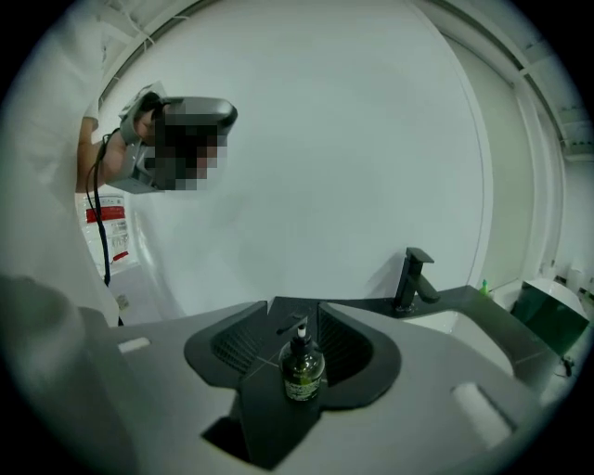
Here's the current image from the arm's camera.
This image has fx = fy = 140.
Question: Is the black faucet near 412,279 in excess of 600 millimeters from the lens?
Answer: no

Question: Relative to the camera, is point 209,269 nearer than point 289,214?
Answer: no

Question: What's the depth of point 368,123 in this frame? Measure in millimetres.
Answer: 305

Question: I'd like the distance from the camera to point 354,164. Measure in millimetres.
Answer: 336

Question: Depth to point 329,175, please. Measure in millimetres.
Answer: 352

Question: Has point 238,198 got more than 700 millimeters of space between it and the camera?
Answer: no

